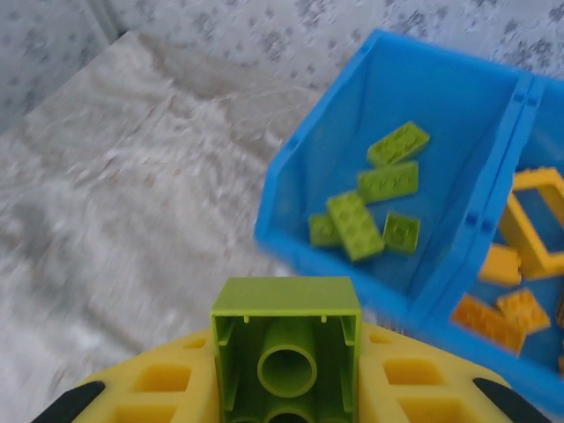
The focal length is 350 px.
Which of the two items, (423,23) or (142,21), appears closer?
(423,23)

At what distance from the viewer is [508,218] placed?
32.7cm

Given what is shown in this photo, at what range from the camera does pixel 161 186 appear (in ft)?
1.323

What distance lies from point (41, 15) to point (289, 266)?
52.4cm

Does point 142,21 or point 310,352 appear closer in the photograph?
point 310,352

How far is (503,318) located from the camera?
28.2 centimetres

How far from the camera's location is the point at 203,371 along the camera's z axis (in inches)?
2.64

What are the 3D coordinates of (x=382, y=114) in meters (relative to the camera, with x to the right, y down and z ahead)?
(0.117, -0.116, 0.408)

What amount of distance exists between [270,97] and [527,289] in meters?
0.366

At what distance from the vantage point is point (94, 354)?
1.023ft

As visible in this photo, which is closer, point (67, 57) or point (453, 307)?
point (453, 307)

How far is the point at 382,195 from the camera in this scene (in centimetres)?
36.5

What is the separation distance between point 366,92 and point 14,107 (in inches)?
20.47

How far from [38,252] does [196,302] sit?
0.191m

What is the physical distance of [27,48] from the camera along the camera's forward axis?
50.3 cm

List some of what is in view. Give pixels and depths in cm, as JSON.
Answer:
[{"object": "lime green lego", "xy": [286, 309], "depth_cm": 7.2}]

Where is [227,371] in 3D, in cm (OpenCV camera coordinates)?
(-1.1, 3.1, 6.7)

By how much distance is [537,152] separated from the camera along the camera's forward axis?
34.2cm
